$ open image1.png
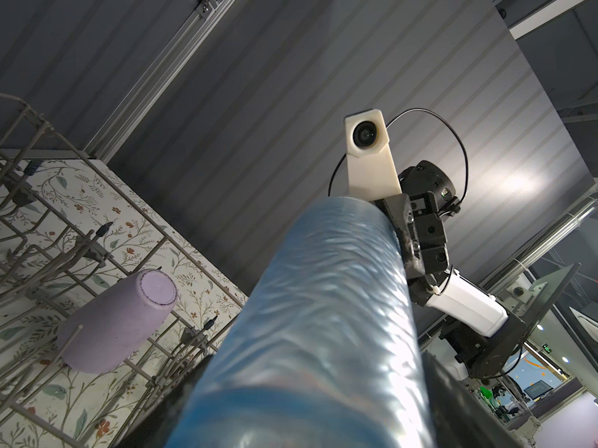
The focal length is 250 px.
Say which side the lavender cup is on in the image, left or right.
left
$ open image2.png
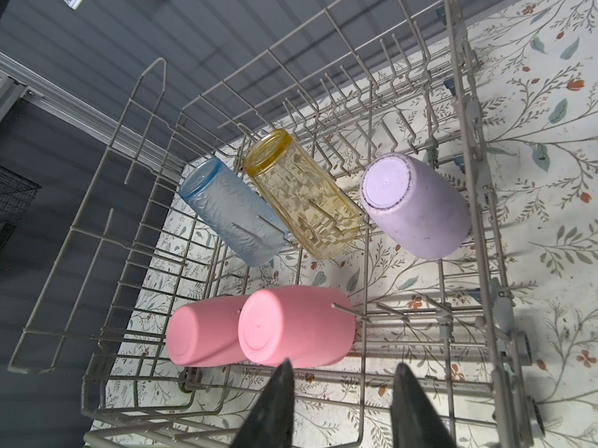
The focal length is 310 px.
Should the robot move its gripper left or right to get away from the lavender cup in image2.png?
left
